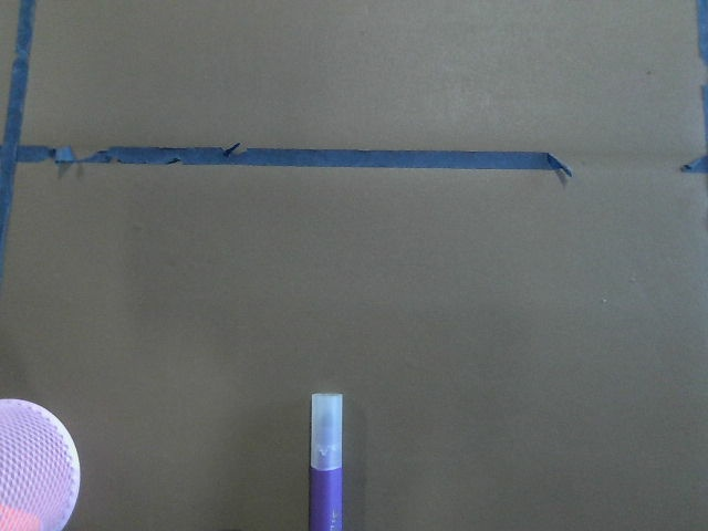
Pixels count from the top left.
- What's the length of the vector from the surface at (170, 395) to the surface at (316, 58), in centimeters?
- 20.6 centimeters
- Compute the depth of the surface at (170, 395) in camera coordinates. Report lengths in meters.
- 0.275 meters
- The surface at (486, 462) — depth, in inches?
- 10.4 inches
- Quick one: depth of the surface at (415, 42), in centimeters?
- 29.6 centimeters
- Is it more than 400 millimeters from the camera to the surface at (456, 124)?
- No
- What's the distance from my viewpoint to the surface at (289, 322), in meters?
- 0.278 meters
